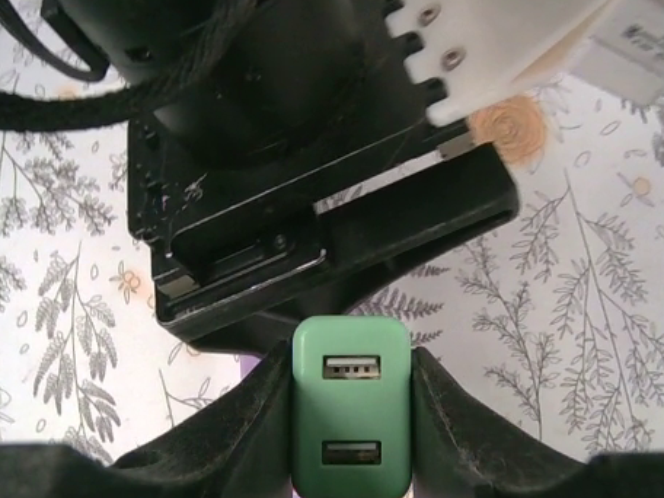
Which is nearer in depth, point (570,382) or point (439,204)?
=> Point (439,204)
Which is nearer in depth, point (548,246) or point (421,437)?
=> Point (421,437)
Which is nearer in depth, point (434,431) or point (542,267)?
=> Point (434,431)
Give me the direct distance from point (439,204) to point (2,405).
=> Approx. 8.5 inches
